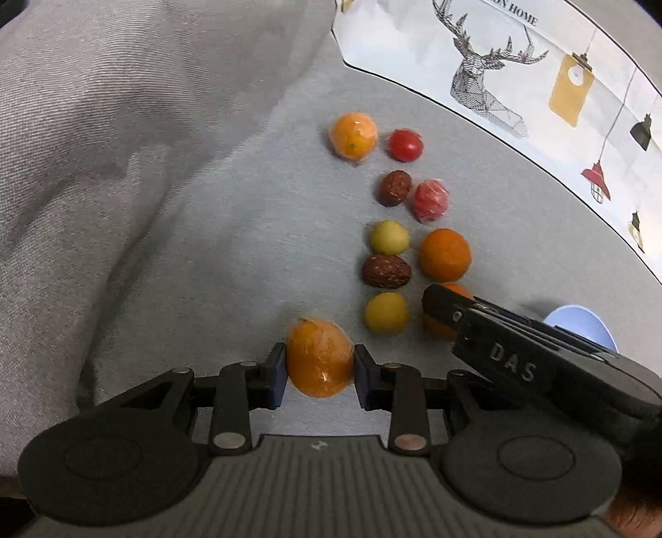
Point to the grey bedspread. [232, 231]
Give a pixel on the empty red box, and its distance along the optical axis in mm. I don't see the empty red box anywhere in the frame.
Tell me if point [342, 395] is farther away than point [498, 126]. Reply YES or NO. NO
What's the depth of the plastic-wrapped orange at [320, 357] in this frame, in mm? Maybe 130 mm.
